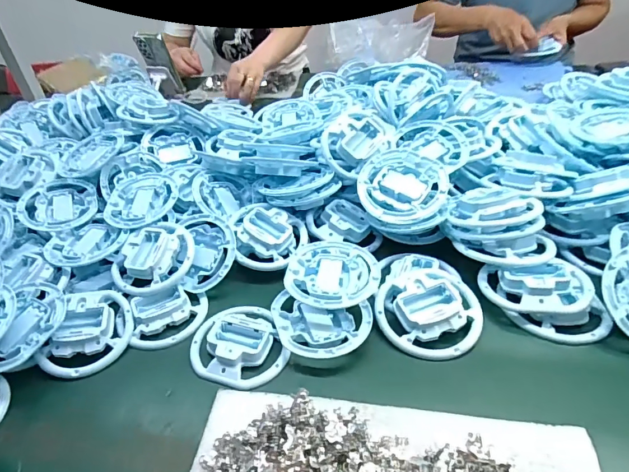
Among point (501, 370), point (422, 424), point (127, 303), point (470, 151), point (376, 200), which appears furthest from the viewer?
point (470, 151)

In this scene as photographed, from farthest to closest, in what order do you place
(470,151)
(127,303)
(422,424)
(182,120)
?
(182,120), (470,151), (127,303), (422,424)

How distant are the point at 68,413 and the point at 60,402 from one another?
2.0 centimetres

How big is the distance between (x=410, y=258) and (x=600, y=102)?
511 millimetres

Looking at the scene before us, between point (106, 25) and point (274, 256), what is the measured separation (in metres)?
1.788

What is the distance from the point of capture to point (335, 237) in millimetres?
551

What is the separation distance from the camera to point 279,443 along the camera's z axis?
0.328 metres

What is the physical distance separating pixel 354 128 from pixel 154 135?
1.074 feet

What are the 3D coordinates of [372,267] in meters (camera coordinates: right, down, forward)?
(0.064, 0.036, 0.481)

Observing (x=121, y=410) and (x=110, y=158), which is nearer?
(x=121, y=410)

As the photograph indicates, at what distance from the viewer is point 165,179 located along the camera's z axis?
0.596 m

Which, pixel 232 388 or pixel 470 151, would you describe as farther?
pixel 470 151

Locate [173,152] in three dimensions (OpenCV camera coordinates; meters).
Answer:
(-0.235, -0.139, 0.677)

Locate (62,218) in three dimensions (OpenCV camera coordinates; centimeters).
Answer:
(-35.3, -2.4, 55.6)

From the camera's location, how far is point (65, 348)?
1.380ft

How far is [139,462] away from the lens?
34.2 cm

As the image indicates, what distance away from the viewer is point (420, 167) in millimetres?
553

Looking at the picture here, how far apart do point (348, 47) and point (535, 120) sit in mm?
443

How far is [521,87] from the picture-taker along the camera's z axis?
997 millimetres

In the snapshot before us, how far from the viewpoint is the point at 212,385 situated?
0.397 meters

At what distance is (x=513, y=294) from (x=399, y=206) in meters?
0.159

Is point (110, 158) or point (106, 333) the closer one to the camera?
point (106, 333)

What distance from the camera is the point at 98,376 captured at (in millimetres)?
416
